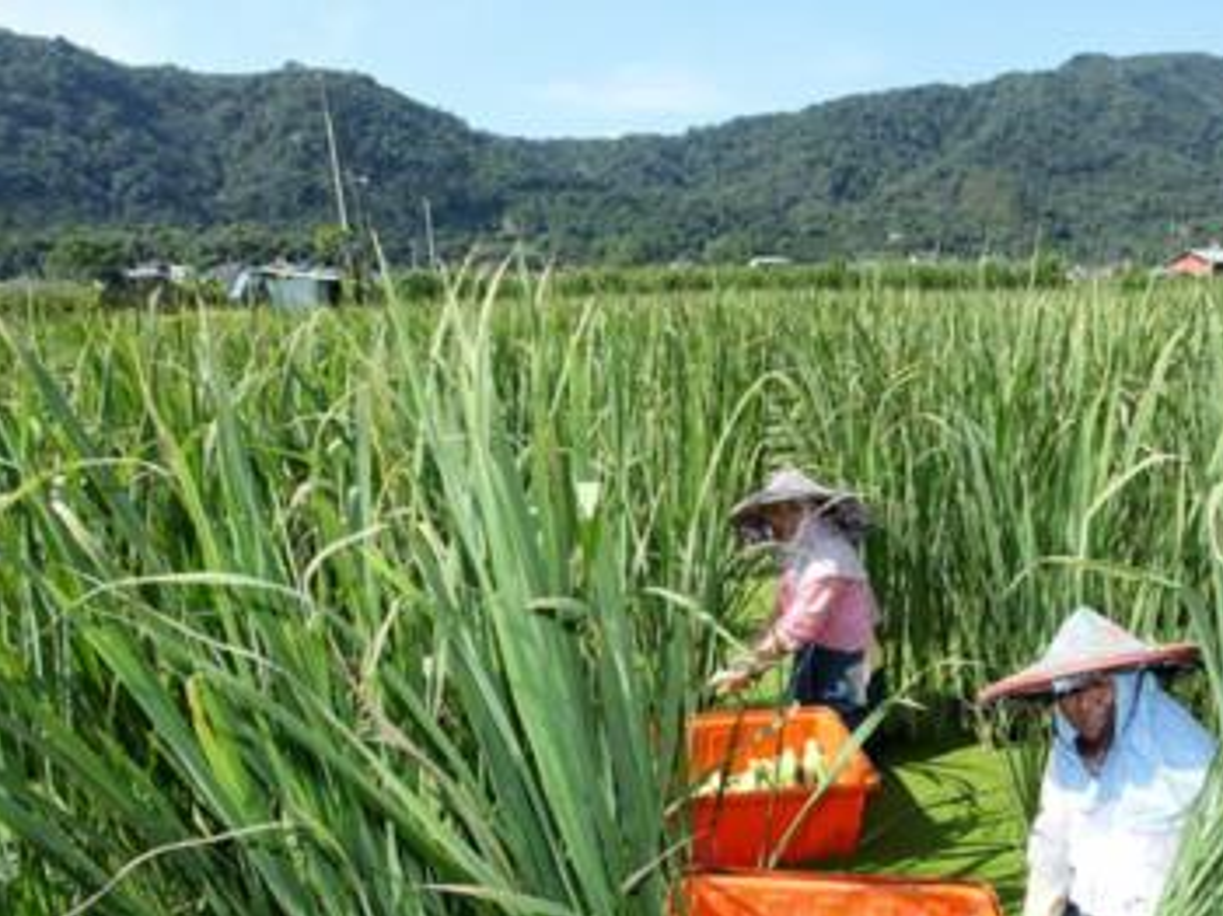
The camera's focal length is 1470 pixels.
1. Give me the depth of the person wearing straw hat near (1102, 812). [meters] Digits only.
3.11
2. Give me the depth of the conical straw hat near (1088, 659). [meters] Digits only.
2.97
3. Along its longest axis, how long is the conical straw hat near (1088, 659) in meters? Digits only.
0.46
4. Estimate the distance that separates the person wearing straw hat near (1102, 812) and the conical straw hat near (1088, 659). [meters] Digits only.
0.36
